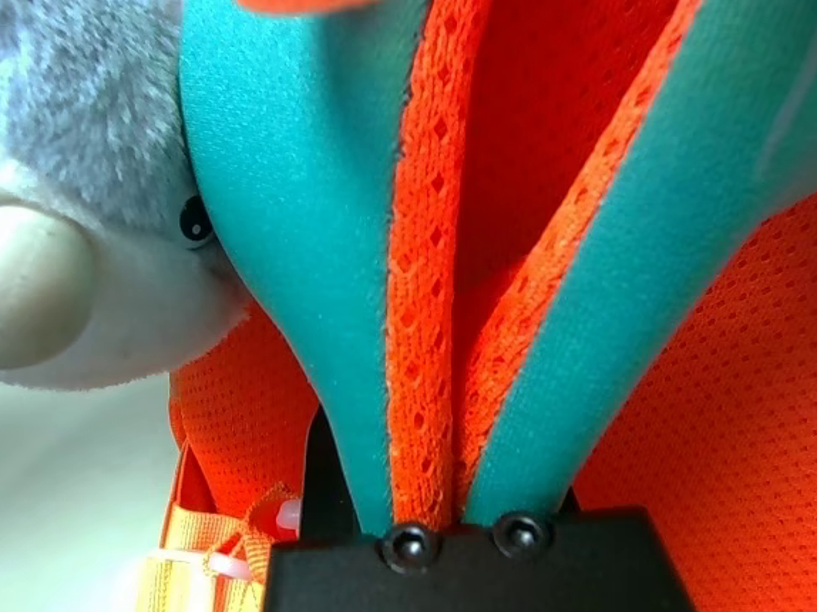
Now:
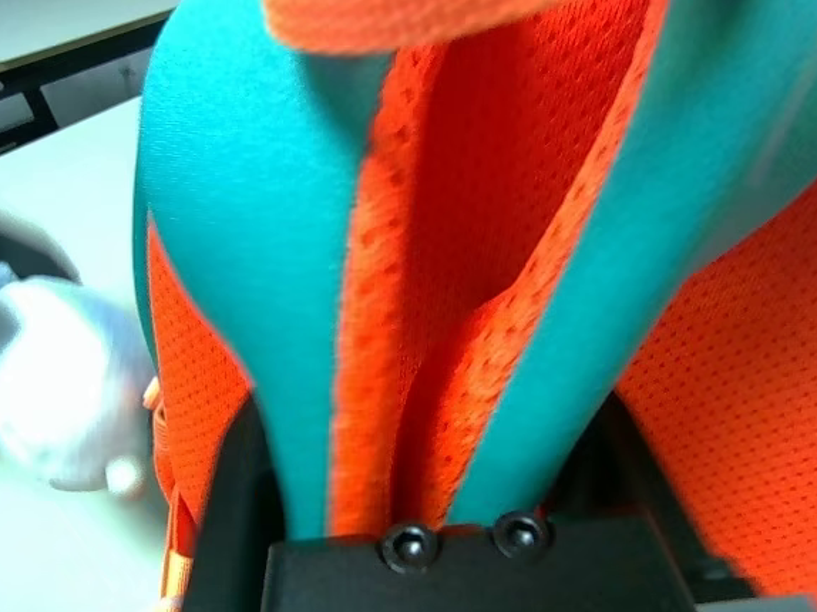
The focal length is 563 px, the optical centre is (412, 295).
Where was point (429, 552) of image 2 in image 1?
on the gripper
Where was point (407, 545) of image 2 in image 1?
on the gripper
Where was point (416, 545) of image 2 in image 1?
on the gripper
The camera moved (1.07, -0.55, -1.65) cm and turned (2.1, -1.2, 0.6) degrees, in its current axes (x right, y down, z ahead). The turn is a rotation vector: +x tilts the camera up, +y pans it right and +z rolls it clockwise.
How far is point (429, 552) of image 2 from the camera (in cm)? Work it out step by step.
In image 1: it moves with the camera, so can't triangulate
Depth by eye ≈ 6.5 cm
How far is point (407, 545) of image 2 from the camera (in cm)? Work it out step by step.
In image 1: it moves with the camera, so can't triangulate
Depth by eye ≈ 6.6 cm
